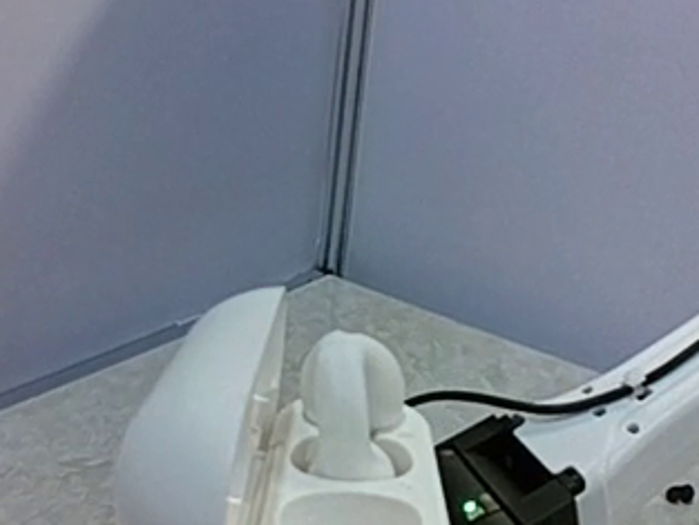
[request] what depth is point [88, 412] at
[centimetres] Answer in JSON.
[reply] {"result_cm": 68.5}
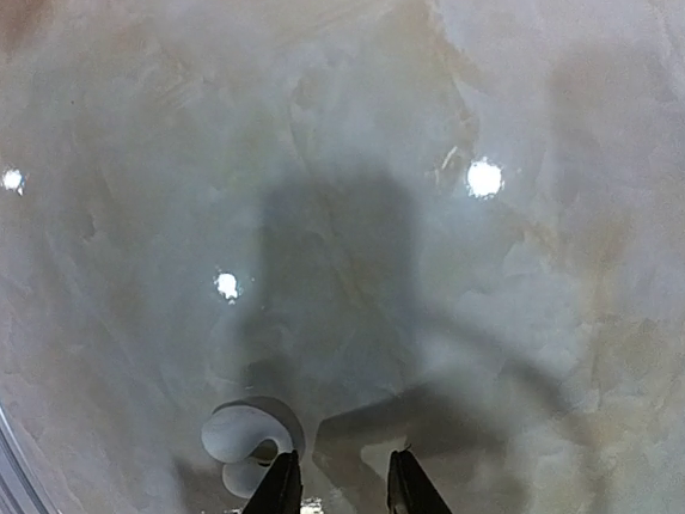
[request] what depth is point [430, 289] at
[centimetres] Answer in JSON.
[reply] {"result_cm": 9.3}
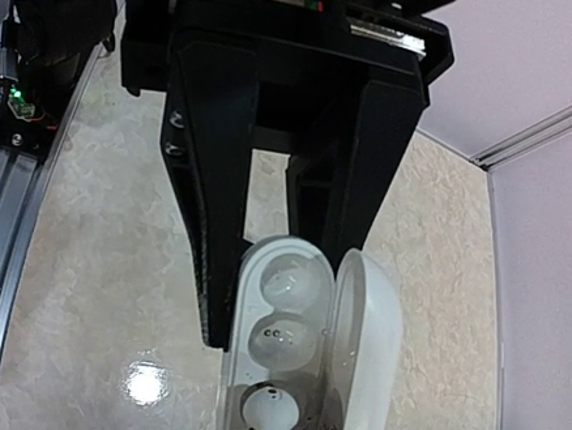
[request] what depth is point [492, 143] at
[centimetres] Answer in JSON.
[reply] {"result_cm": 81.4}
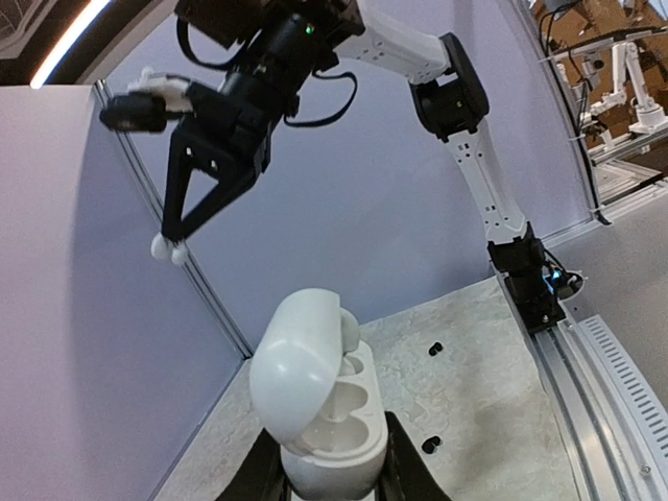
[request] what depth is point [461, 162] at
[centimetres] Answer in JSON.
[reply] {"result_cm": 47.6}
